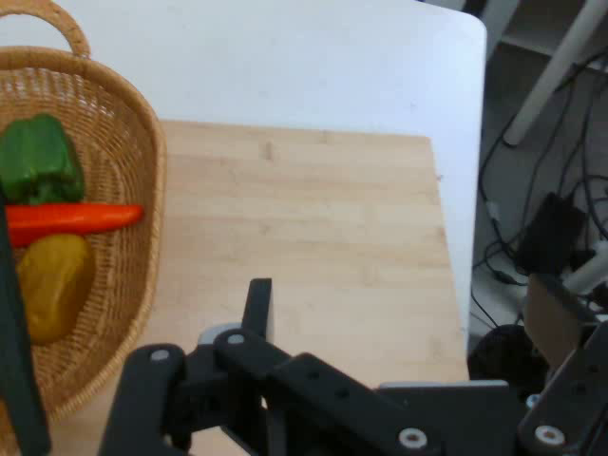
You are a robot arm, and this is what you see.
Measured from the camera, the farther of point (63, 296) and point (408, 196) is point (408, 196).
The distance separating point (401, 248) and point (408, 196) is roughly 6.6 cm.
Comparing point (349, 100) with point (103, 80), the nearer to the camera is point (103, 80).
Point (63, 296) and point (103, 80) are 22.2 cm apart.
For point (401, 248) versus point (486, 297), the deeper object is point (486, 297).
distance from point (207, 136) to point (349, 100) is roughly 18.0 cm
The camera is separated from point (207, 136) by 62.5 cm.
